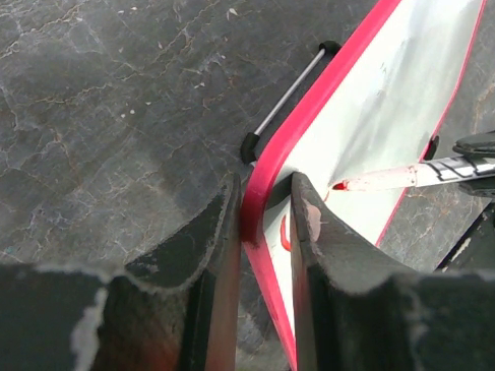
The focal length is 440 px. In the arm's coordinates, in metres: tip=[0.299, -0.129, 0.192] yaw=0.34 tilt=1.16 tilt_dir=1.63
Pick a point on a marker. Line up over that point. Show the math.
Marker: at (448, 170)
Spot straight below the gripper: (125, 202)
Offset right in the picture ~ 0.077 m
Offset up in the picture ~ 0.007 m
Picture right, in the arm's axes = (cos(yaw), sin(yaw)) = (cos(0.34), sin(0.34)) = (0.943, 0.333)
Picture up, in the arm's axes = (-sin(yaw), cos(yaw)) = (-0.333, 0.943)
Move = offset right * picture right + offset up * picture up = 0.077 * (0.943, 0.333) + 0.007 * (-0.333, 0.943) = (0.070, 0.032) m
Target = tip + move = (0.299, -0.129) + (0.070, 0.032) = (0.369, -0.097) m
Length of the move = sqrt(0.070**2 + 0.032**2) = 0.077 m
Lined up before moving (within 0.02 m)? 0.077 >= 0.02, so no
